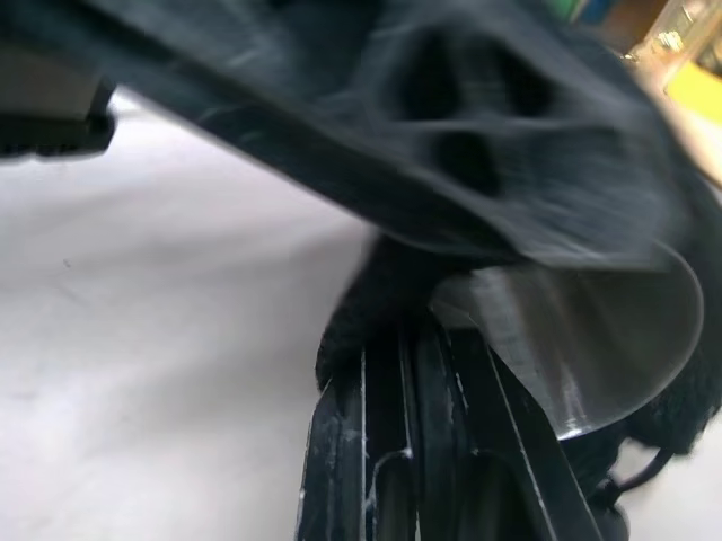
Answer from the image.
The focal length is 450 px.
Along the viewing direction, how far away is the spot at column 345, row 361 in centimetres? Just the number.
7

Camera distance of the spot at column 44, row 406 in centimetres? Just the number.
12

Estimate how far from the lens the spot at column 384, row 299 is. [centimetres] Just the number.
7

Length of the straight line joining the spot at column 345, row 361 and the spot at column 41, row 349 in centimetres? Just the number.
11

Tell me: the spot at column 346, row 343 or the spot at column 59, row 347, which is nearer the camera?
spot at column 346, row 343

Between the spot at column 499, row 360 and the spot at column 41, row 349, which is further from where the shot was taken?
spot at column 41, row 349

